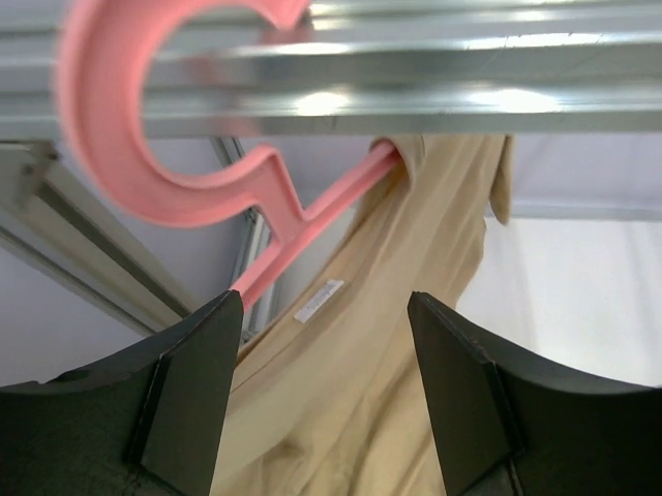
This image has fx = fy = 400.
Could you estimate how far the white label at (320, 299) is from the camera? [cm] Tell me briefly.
Close to 22.6 cm.
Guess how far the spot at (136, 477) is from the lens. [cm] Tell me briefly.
It's 7.2 cm away.
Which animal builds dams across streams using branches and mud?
Beavers build dams out of branches and mud.
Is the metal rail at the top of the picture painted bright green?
No, the rail is a shiny silver colour.
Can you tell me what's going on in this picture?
A pink hanger holding a beige garment is up by a shiny metal rail, with two dark gripper fingers reaching in from the bottom of the view.
